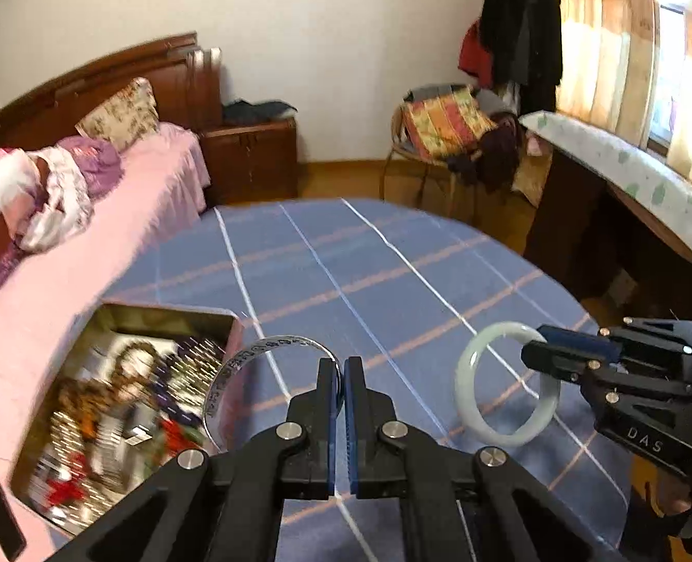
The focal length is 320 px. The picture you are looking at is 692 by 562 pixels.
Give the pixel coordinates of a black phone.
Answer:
(0, 513)

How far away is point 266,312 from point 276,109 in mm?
1689

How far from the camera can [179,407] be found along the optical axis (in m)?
0.201

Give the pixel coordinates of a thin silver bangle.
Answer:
(251,354)

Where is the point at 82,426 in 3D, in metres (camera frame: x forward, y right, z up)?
(0.150, -0.187, -0.104)

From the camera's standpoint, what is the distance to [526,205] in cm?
201.3

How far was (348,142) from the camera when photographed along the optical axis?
208.4cm

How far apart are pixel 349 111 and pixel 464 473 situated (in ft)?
7.269

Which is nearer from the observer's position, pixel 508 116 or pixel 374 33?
pixel 508 116

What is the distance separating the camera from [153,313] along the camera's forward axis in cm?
23.5

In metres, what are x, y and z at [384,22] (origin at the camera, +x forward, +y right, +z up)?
(1.565, 0.270, 1.687)

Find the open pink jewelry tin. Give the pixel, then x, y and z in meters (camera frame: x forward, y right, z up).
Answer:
(137,314), at (0.235, -0.182, -0.029)

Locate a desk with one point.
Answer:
(617,172)

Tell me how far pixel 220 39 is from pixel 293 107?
0.665m

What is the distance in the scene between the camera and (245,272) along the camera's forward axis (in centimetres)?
33.7

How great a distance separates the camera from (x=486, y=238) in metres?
0.410

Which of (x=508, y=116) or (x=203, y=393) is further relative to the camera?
(x=508, y=116)

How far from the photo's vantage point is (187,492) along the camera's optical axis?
50 millimetres

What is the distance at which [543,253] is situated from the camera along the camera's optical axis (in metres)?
1.192

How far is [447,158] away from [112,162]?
138.9cm
